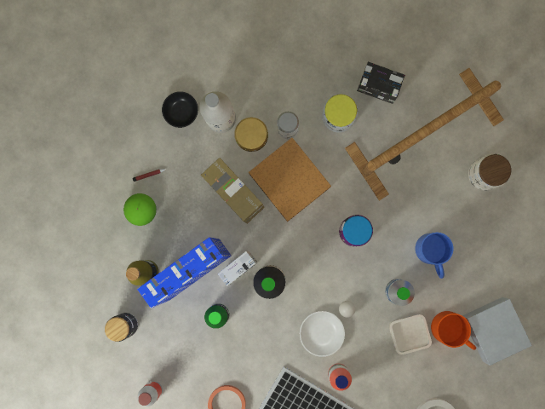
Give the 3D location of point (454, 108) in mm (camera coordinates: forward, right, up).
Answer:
(2240, 429, 226)

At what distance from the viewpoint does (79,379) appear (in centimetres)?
240.4

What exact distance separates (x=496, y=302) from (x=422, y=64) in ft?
2.069

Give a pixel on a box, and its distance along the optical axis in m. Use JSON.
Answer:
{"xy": [184, 272], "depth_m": 2.088}

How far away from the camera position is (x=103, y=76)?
2.441m

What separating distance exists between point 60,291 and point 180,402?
1.356 ft

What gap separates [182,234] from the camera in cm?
241.8

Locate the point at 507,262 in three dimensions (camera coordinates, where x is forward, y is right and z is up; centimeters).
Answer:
(240.2, 59.4, -14.5)

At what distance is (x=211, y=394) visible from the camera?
7.787 feet

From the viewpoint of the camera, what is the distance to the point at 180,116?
242.9 cm

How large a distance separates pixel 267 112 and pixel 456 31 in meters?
0.526

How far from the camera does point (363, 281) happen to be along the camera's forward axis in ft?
7.891

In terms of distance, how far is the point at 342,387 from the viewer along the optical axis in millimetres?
2240

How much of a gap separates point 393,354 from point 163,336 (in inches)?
22.96

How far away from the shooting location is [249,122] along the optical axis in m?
2.394
